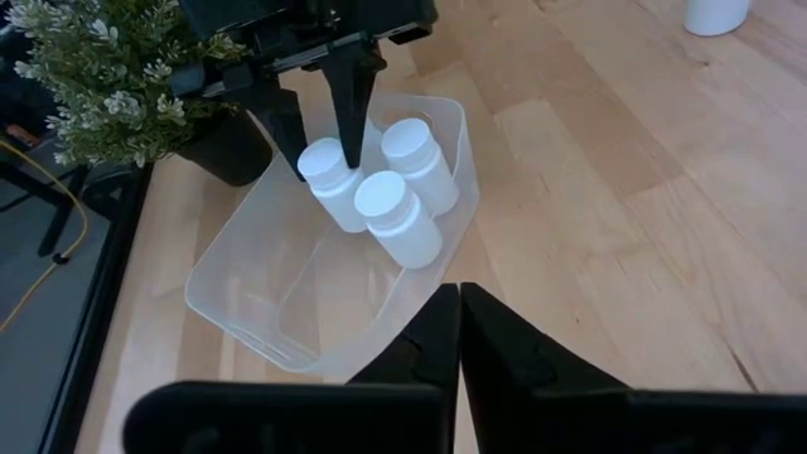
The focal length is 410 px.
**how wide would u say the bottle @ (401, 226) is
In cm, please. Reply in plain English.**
A grasp on the bottle @ (401, 226) requires a jaw opening of about 3.7 centimeters.

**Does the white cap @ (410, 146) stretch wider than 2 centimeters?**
Yes

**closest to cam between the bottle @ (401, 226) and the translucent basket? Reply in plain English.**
Out of the bottle @ (401, 226) and the translucent basket, closest to the camera is the bottle.

